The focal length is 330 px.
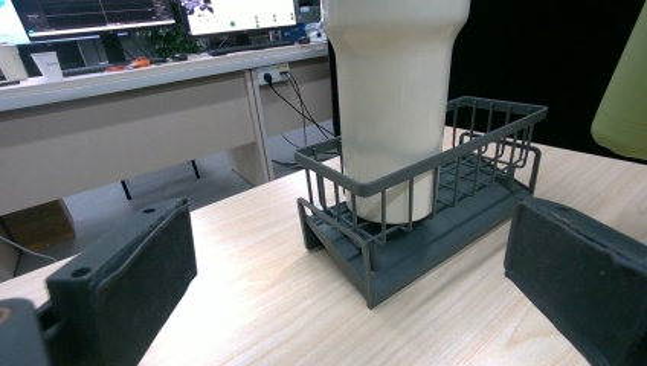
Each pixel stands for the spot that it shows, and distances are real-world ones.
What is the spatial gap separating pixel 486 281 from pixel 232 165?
83.56 inches

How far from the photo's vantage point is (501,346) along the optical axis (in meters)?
0.213

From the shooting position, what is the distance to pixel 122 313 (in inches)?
2.50

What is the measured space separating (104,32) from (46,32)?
214 mm

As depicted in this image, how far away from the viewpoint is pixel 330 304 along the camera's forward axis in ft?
0.851

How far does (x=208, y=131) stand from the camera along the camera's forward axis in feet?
5.092

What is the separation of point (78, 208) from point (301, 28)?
5.616 feet

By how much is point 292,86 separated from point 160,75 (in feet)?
2.107

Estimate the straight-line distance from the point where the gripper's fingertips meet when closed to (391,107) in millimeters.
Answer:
128

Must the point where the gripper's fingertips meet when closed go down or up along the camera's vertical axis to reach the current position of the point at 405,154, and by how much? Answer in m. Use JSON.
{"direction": "up", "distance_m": 0.028}

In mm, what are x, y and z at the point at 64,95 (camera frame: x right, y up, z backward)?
(-908, 309, -1152)

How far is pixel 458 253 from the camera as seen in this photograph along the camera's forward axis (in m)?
0.298

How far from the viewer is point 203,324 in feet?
0.831

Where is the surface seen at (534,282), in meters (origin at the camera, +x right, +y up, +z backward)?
(0.054, -0.026, -0.084)

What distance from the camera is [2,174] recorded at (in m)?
1.164

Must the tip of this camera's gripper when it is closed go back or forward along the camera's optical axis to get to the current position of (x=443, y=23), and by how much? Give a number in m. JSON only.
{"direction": "forward", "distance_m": 0.082}

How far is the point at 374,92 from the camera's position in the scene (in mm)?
220

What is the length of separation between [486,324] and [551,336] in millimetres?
39

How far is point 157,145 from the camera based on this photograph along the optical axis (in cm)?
143.9

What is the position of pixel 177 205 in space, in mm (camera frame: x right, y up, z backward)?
(-39, -6, -88)

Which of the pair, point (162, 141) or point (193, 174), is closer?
point (162, 141)

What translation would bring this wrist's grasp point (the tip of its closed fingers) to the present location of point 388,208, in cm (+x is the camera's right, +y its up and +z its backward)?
(4.0, -1.2, -14.0)

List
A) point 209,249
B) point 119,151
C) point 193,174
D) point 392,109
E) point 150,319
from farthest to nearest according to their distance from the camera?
point 193,174 → point 119,151 → point 209,249 → point 392,109 → point 150,319

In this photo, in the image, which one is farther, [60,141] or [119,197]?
[119,197]

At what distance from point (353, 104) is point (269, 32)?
1.914 m

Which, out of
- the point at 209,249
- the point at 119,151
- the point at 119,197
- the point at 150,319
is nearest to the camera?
the point at 150,319

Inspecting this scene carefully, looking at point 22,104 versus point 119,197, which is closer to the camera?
point 22,104
